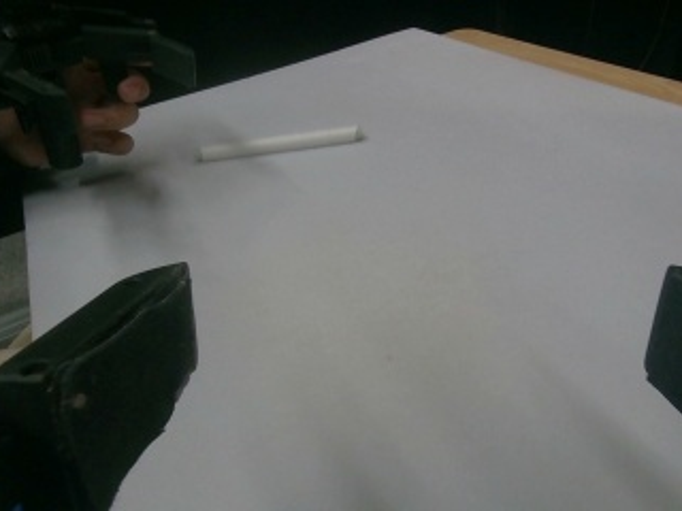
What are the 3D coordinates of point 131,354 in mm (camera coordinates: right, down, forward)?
(-31, 15, 70)

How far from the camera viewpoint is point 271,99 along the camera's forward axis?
1.636 feet

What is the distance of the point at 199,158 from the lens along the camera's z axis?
409 mm

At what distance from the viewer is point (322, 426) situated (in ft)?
0.668

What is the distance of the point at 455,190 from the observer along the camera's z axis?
12.74 inches

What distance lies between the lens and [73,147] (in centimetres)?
32.0

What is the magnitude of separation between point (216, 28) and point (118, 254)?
0.723m

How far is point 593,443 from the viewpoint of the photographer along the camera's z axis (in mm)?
178

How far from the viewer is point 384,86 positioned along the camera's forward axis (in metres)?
0.486

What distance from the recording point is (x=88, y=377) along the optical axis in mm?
61

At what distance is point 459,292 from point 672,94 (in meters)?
0.366

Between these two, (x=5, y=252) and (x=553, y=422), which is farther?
(x=5, y=252)

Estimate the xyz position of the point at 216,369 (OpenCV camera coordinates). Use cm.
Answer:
(-6.2, 5.7, 23.6)

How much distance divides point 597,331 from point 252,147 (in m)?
0.301

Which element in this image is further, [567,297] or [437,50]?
[437,50]

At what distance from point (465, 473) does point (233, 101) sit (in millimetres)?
448

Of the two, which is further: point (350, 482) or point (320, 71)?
point (320, 71)

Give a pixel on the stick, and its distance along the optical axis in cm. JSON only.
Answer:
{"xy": [280, 141], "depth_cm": 39.9}
